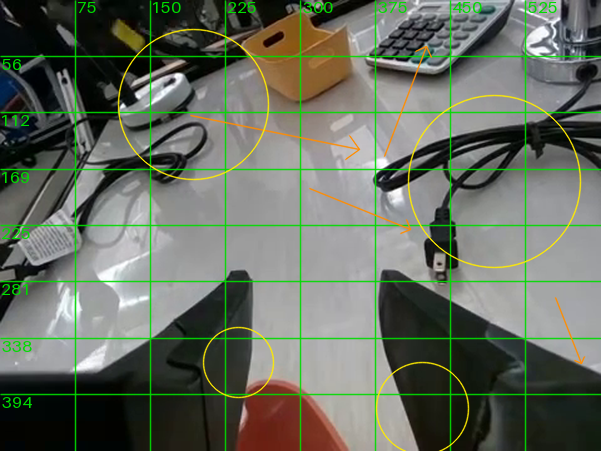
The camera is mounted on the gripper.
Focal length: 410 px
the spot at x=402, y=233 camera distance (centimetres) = 29.6
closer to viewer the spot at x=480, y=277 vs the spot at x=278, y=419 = spot at x=278, y=419
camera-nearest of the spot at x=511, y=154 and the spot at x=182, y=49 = spot at x=511, y=154
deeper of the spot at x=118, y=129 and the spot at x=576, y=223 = spot at x=118, y=129
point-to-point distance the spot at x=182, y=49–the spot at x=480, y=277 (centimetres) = 62.9
